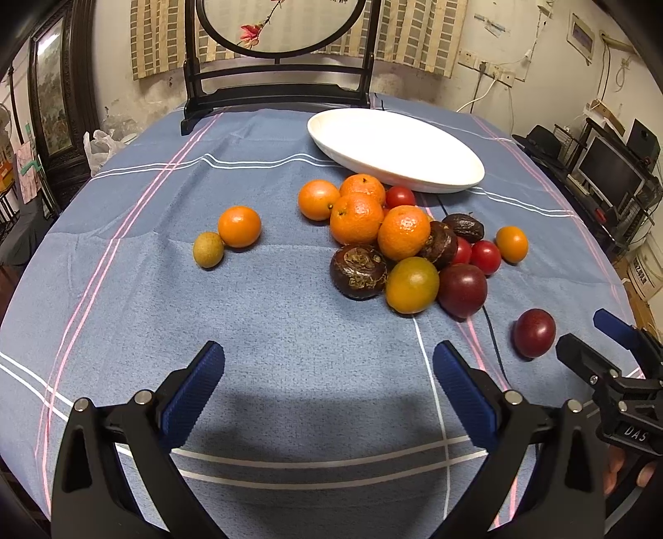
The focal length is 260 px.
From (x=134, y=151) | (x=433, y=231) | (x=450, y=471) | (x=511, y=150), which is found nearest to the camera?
(x=450, y=471)

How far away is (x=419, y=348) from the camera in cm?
15.9

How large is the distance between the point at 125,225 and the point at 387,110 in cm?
55.3

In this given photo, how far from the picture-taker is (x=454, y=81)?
833 millimetres

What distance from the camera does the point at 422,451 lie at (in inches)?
4.56

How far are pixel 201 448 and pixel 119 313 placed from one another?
0.402 ft

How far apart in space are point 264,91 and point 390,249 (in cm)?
42.9

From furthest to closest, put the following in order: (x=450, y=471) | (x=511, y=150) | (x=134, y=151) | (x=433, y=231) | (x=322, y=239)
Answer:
(x=511, y=150)
(x=134, y=151)
(x=322, y=239)
(x=433, y=231)
(x=450, y=471)

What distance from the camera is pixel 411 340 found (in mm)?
163

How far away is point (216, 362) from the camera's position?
0.322 ft

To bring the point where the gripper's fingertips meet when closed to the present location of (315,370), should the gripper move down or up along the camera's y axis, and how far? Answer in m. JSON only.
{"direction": "down", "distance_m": 0.024}

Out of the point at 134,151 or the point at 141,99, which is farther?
the point at 141,99

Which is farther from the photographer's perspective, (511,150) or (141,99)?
(141,99)

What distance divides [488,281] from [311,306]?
6.42 inches

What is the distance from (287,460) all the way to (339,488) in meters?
0.033

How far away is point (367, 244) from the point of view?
0.626 feet

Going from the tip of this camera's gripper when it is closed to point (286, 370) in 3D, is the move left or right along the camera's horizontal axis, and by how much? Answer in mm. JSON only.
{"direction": "left", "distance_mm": 24}

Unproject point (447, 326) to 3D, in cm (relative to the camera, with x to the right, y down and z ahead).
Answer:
(8.8, 3.9, 17.1)

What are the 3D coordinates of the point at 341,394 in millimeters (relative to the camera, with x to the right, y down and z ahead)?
(8, 71, 138)

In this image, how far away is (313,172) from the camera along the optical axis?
27.8 centimetres

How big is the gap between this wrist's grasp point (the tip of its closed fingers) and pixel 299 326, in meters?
0.037

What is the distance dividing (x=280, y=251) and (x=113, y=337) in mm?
154

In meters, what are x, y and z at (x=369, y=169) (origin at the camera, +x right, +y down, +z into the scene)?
(0.043, -0.105, 0.243)

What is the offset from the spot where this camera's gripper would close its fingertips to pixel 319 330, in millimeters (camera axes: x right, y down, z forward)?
(-5, 3, 32)

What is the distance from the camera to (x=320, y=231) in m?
0.221

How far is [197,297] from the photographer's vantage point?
0.551 feet

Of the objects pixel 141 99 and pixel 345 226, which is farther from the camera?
pixel 141 99
